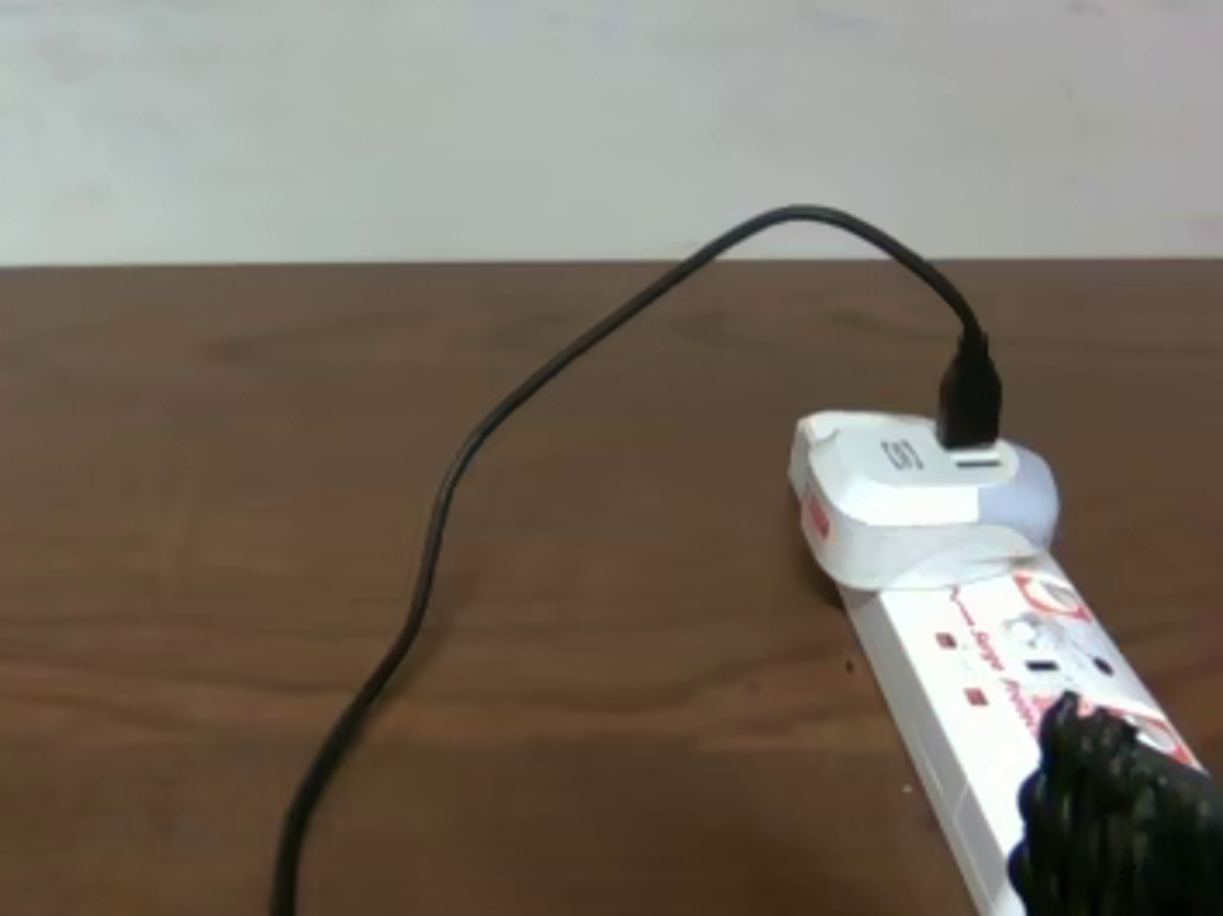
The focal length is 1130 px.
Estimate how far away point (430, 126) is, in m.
0.580
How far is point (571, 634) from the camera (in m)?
0.354
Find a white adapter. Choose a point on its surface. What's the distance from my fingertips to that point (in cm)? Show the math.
Where the fingertips would meet: at (443, 852), depth ≈ 9.5 cm
White adapter: at (927, 520), depth ≈ 32.1 cm
Ahead = object depth − fingertip depth = 32.1 − 9.5 = 22.6 cm
Right of the fingertips ≈ 13.8 cm
Down from the fingertips ≈ -1.2 cm
Straight-line distance = √(ahead² + right² + down²) = √(22.6² + 13.8² + (-1.2)²) = 26.5 cm
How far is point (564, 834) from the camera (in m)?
0.288
